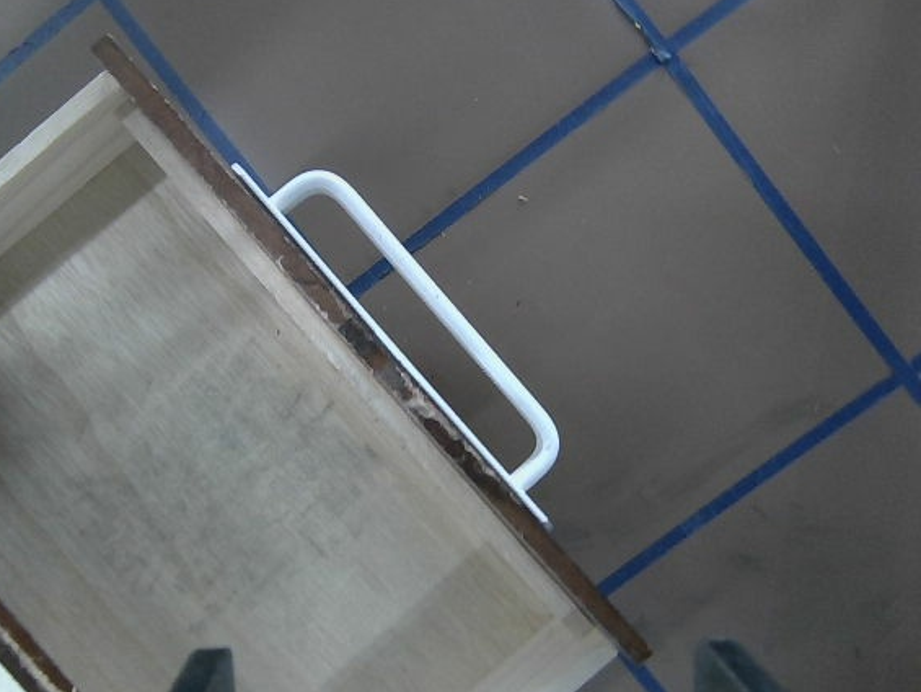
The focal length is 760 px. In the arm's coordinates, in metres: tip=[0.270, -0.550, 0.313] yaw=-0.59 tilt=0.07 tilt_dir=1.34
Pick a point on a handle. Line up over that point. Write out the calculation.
Handle: pixel (318, 181)
Where the gripper would land: (443, 491)
Error right in the image ≈ -0.051 m
Error up in the image ≈ 0.137 m
Image right, in the arm's axes = (cos(yaw), sin(yaw)) = (cos(-0.59), sin(-0.59)) = (0.831, -0.556)
Image up, in the arm's axes = (-sin(yaw), cos(yaw)) = (0.556, 0.831)
Move = error right × image right + error up × image up = -0.051 × (0.831, -0.556) + 0.137 × (0.556, 0.831) = (0.034, 0.142) m
New position = tip + move = (0.270, -0.550) + (0.034, 0.142) = (0.304, -0.408) m
Length of the move = √(0.034² + 0.142²) = 0.146 m
Lined up already (within 0.02 m)? 0.146 ≥ 0.02, so no
